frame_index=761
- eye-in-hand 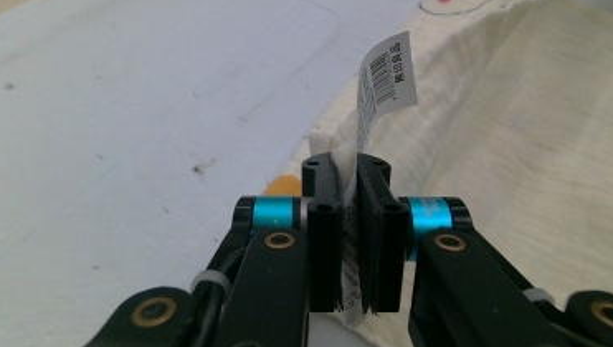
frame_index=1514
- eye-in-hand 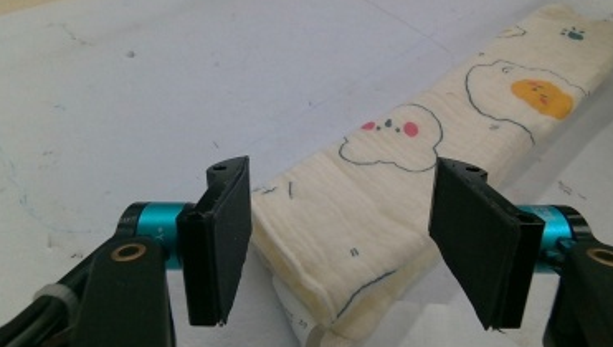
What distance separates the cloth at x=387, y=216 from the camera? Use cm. 15.1 centimeters
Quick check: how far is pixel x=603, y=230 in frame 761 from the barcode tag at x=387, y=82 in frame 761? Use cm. 13.4 centimeters
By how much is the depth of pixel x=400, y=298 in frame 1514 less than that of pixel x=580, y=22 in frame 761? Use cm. 11.2 centimeters
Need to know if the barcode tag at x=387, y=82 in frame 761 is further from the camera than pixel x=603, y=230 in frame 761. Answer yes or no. no
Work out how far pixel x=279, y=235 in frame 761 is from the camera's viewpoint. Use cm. 7.0 centimeters
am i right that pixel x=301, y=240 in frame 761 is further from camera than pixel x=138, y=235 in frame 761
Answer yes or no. no
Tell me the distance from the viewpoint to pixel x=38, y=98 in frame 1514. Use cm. 21.1 centimeters
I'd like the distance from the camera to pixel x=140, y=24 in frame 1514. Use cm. 26.4 centimeters
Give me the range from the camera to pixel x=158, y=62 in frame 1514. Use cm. 24.0 centimeters
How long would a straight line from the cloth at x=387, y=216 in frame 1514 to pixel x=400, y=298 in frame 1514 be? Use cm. 3.8 centimeters
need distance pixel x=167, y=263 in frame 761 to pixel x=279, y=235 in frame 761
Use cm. 11.2 centimeters
